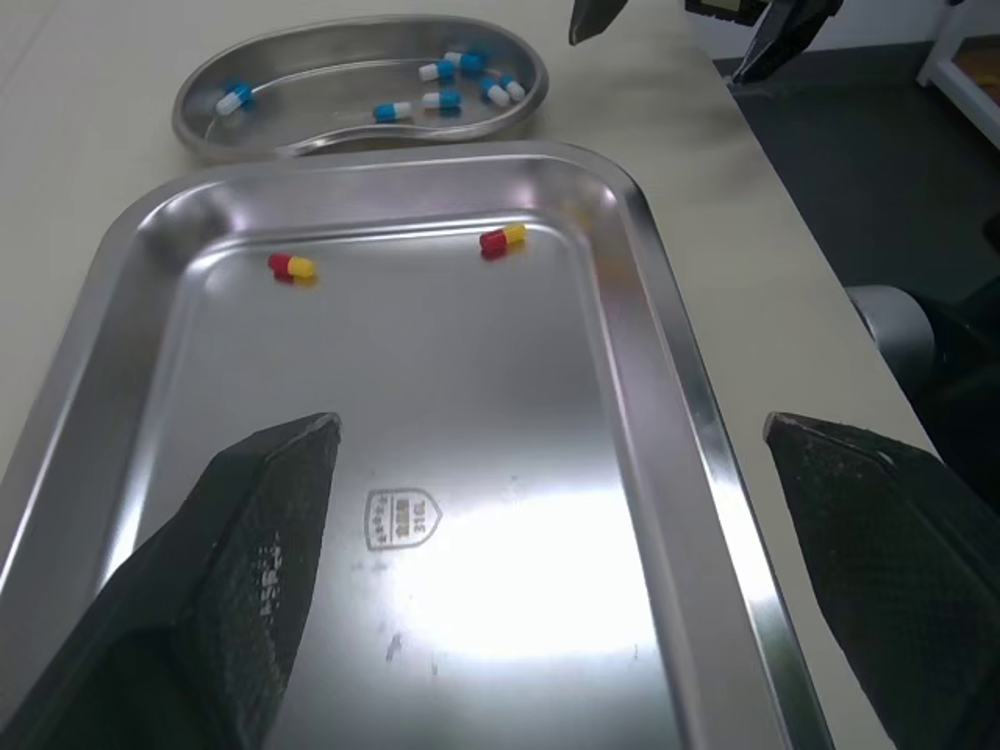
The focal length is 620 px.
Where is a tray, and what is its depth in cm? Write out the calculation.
Location: (317, 78)
Opposite edges: (175, 101), (544, 67)
Apparent span = sqrt((544 - 175)**2 + (101 - 67)**2) = 371 px
True span ~ 18.2 cm
Depth = focal length * true span / apparent span = 620 * 18.2 / 371 = 30.4 cm
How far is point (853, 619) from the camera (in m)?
0.078
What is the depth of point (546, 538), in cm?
18.8
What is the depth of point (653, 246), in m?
0.224
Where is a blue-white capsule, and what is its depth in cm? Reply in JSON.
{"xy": [508, 85], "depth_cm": 31.5}
